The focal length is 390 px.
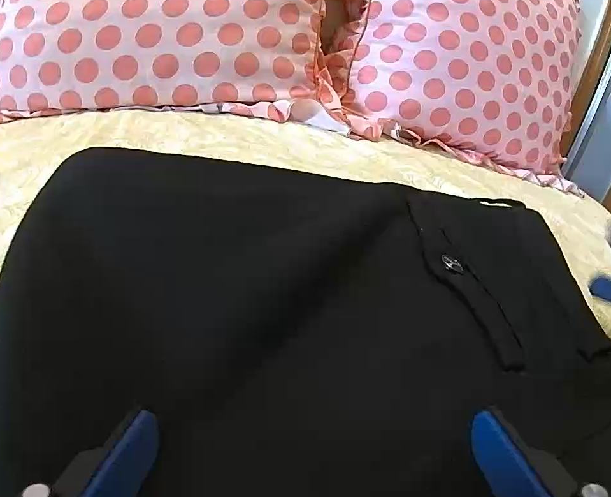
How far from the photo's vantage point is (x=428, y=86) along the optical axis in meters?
0.47

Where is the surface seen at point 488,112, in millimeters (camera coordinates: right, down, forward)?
(249, -197, 481)

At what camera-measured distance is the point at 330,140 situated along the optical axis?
0.41 m

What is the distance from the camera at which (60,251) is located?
14.7 cm

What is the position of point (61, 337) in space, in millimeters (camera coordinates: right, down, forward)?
(-88, 29, 118)

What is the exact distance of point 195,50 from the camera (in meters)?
0.38

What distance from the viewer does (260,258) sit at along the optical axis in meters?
0.17

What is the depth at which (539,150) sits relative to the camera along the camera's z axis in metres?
0.53

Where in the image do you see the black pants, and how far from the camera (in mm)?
[268,336], 141 mm

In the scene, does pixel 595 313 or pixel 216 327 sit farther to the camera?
pixel 595 313

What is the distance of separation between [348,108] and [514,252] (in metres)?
0.34

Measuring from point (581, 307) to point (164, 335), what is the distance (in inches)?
8.96

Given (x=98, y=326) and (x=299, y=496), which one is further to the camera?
(x=98, y=326)

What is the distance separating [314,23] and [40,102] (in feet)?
1.11

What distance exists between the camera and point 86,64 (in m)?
0.35

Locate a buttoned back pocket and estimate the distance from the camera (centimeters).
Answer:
[453,266], 19.4 centimeters

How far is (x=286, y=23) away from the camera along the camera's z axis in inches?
16.20

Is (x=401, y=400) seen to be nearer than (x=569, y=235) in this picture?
Yes

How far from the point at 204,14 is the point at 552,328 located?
43.1cm
